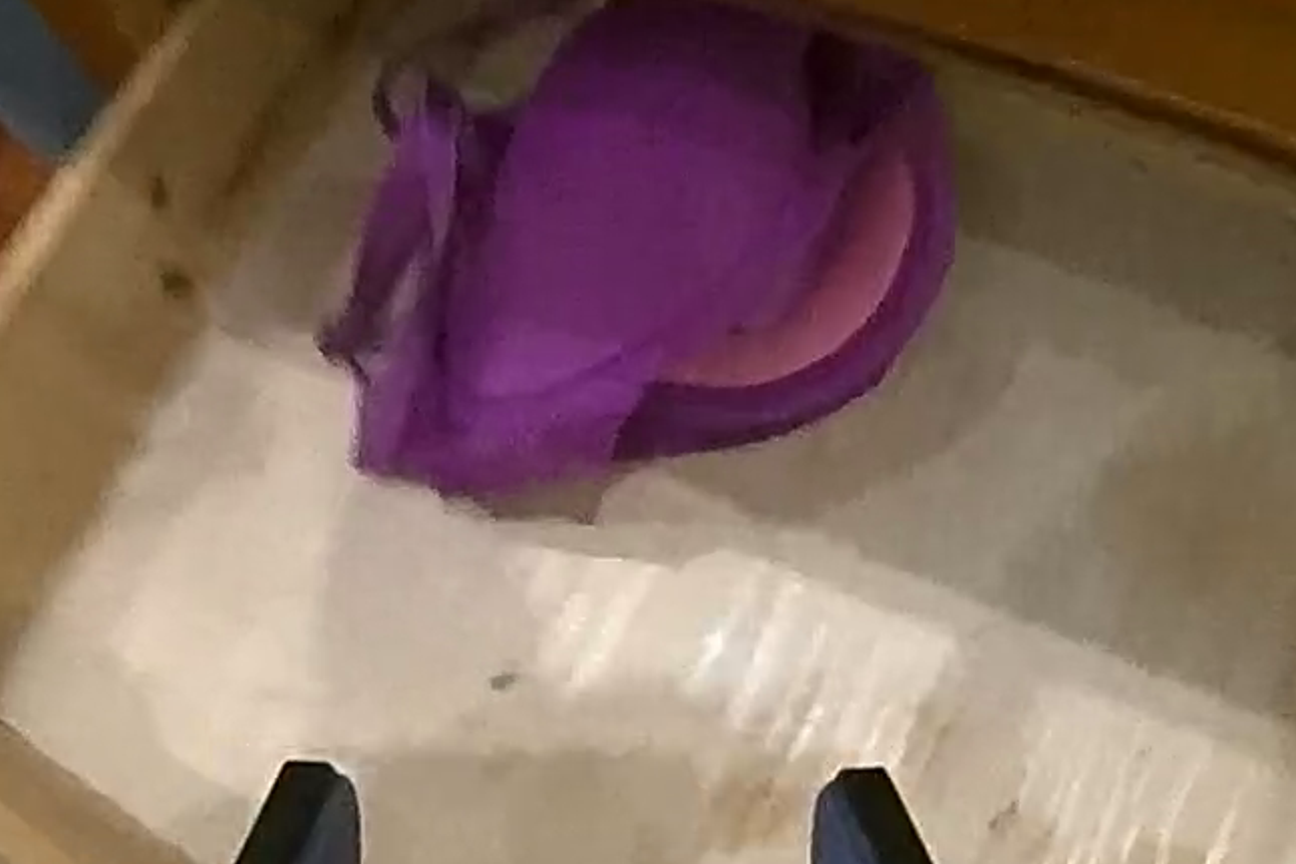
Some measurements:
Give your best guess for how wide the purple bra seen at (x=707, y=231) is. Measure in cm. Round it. 10
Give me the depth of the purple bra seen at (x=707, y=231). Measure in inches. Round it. 9
